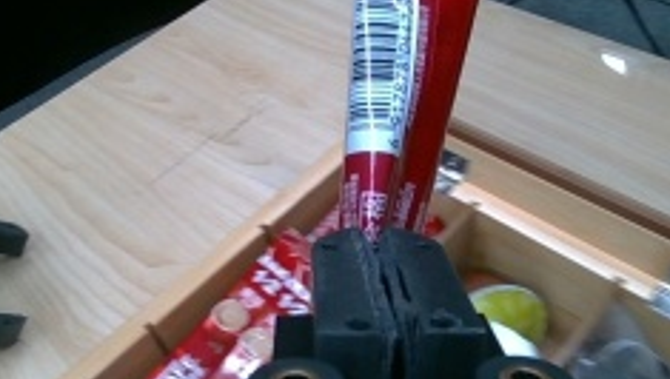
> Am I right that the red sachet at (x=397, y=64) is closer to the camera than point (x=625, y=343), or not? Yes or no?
Yes
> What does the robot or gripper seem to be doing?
It seems to be picking up a packaged item from a box or placing it there.
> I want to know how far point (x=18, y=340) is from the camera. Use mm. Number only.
352
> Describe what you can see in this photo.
Black gripper jaws are in front of a wooden box with compartments, which rests on a light wood-grain surface. A shiny red item with a barcode stands upright at the jaws. Inside the box are more red packets, along with a yellow-green item and some other things.
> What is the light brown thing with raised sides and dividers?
A wooden box with compartments
